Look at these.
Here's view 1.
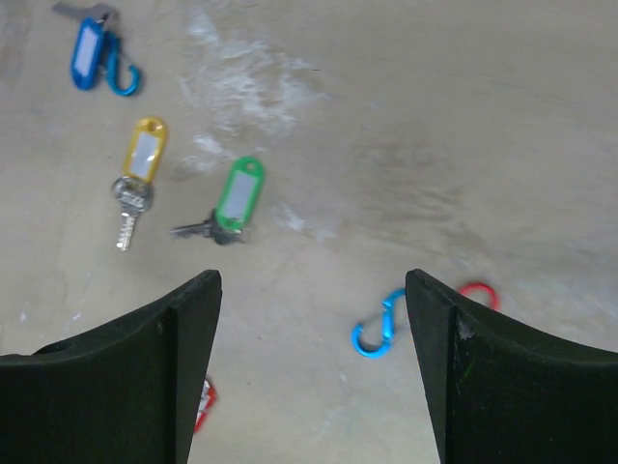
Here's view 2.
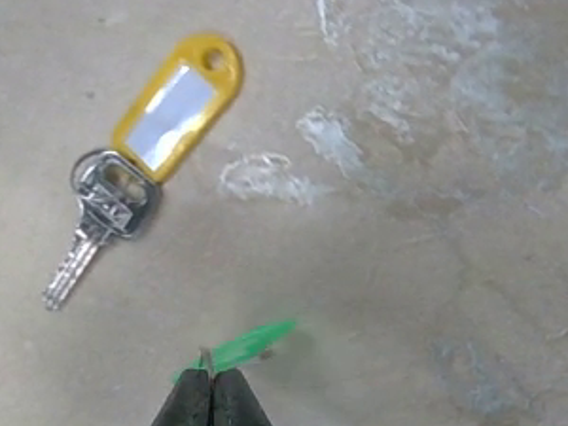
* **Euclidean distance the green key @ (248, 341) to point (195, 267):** 0.027m
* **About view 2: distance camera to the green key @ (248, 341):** 0.206m
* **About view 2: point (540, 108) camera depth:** 0.190m
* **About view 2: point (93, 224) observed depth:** 0.222m
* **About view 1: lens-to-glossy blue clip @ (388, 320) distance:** 0.227m
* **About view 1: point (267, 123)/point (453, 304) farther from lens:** point (267, 123)
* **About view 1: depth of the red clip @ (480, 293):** 0.216m
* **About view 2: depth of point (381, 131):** 0.201m
